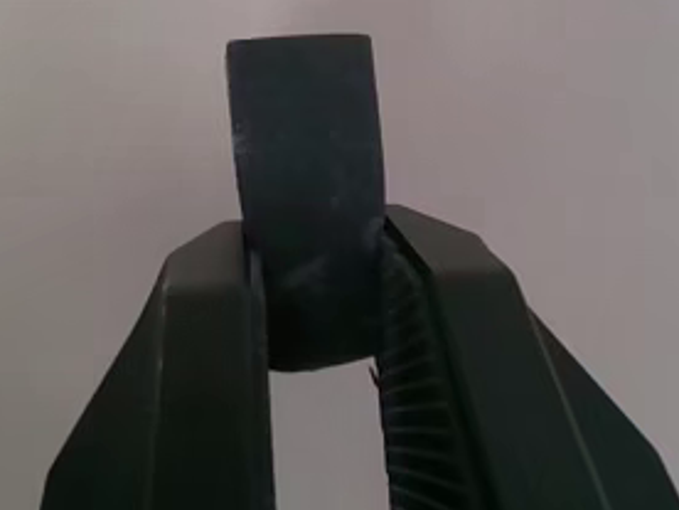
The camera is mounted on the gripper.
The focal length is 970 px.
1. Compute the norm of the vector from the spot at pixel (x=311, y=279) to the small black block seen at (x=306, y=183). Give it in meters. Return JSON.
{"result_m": 0.009}
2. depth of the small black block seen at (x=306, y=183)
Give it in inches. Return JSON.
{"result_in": 3.5}
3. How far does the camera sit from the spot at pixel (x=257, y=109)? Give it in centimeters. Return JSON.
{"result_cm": 9.0}
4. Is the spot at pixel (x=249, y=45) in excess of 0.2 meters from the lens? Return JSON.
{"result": false}
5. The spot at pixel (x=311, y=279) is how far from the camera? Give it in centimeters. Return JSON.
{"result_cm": 9.0}
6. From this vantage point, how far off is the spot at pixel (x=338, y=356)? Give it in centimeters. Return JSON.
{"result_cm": 9.1}
